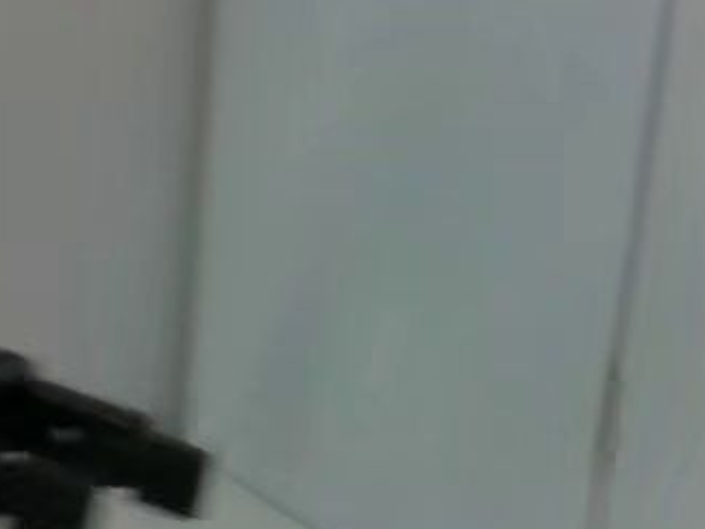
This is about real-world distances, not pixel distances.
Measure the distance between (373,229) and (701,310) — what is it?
0.24 m

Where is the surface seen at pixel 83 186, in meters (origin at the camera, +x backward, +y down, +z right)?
(-0.846, -0.050, -0.171)

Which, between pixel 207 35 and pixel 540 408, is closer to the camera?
pixel 540 408

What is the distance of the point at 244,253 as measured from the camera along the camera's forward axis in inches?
32.80

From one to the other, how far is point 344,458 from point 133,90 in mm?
282

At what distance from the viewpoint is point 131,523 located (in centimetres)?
76.4

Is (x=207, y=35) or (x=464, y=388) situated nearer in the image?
(x=464, y=388)

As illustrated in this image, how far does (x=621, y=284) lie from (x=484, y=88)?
0.13 meters

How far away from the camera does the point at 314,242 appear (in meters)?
0.77

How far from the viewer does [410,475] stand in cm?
68.2

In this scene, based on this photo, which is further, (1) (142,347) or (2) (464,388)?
(1) (142,347)

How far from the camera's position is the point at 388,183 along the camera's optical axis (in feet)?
2.30

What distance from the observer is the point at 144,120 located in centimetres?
85.8

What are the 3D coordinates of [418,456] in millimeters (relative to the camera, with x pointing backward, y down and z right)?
(-676, 99, 34)

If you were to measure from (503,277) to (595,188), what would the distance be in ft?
0.23

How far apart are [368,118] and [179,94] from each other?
0.640 feet

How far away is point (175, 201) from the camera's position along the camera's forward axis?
881mm

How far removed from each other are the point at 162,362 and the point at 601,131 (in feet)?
1.41

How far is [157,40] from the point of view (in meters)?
0.85

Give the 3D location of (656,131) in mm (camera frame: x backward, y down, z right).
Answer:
(-537, -53, 122)

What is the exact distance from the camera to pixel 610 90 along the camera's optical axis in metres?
0.56
